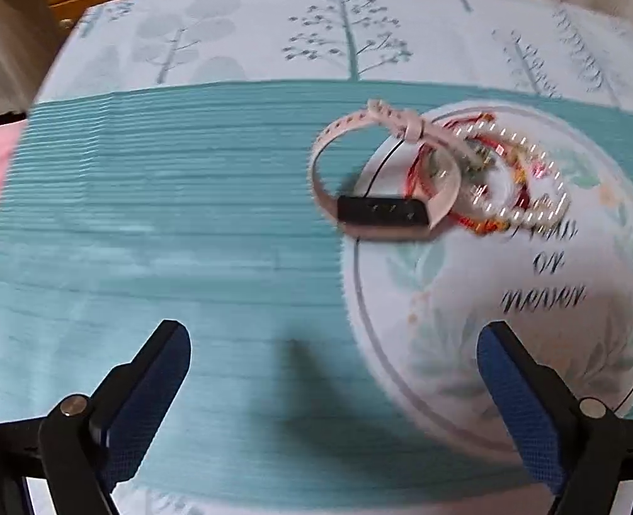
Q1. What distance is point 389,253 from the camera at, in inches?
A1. 7.2 inches

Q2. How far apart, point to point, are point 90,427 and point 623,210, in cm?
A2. 27.5 centimeters

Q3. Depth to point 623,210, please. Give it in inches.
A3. 7.3 inches

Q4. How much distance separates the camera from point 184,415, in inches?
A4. 6.2 inches

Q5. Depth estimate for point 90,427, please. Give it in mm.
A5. 68 millimeters

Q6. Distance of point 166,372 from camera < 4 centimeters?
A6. no

